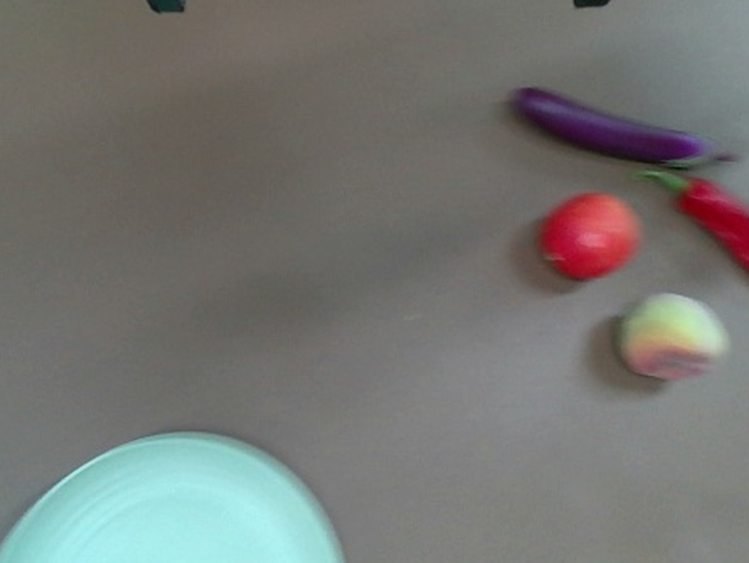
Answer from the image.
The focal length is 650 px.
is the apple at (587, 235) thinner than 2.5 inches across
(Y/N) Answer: N
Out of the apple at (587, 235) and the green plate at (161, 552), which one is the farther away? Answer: apple
